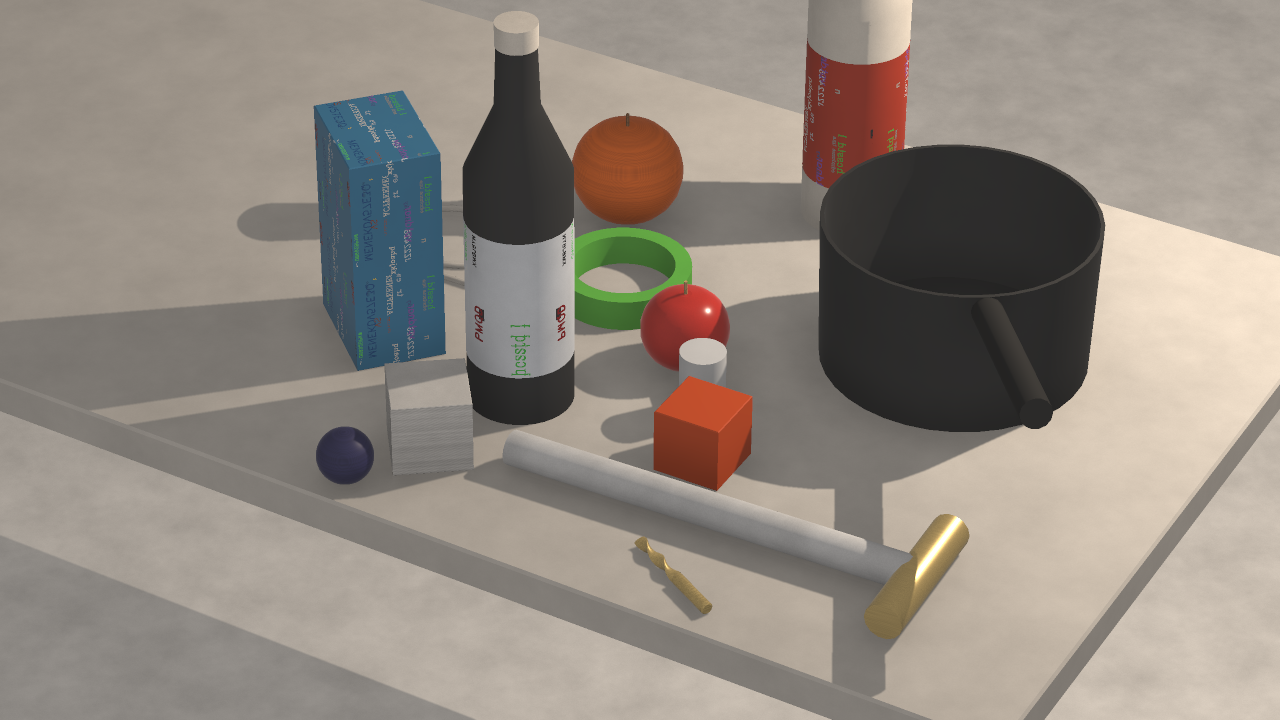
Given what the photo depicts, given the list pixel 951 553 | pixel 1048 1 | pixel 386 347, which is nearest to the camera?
pixel 951 553

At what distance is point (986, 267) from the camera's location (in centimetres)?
276.5

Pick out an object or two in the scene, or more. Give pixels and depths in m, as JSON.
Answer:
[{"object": "pot", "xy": [958, 249], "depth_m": 2.762}, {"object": "hammer", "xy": [760, 526], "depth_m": 2.495}]

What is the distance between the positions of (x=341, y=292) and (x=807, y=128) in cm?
38.1

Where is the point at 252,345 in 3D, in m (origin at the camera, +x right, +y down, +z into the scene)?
(-0.279, -0.010, 2.702)

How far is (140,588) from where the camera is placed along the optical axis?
11.311ft

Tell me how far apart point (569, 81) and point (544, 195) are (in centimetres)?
50.4

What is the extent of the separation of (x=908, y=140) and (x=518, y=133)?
1.645m

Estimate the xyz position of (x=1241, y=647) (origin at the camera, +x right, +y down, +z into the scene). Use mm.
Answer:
(543, 260, 3389)

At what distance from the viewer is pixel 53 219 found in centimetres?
283.8

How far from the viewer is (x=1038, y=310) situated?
2.574m

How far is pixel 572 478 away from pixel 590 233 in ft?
0.956

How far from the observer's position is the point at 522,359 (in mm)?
2592

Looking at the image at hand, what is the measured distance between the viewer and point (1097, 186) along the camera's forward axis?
13.231 ft

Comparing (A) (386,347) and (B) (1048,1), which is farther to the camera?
(B) (1048,1)

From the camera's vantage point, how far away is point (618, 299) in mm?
2711

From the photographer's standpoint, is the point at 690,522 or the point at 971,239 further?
the point at 971,239

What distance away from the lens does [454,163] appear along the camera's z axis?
2.909 meters
